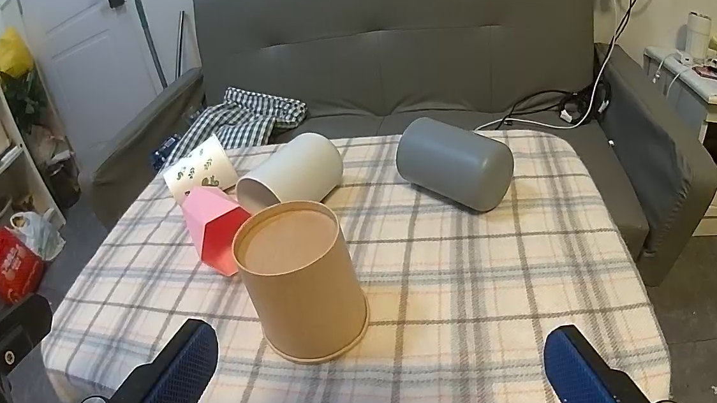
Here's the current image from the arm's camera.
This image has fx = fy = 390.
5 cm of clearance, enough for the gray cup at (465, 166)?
no
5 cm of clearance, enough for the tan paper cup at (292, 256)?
no
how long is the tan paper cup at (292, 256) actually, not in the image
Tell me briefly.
I'd guess 11.5 cm.
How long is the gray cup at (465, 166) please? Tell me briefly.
I'd say 11.3 cm.
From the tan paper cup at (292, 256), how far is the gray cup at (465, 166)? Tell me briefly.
About 18.2 cm, straight-line.
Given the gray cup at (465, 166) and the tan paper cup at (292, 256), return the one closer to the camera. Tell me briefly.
The tan paper cup is nearer the lens.
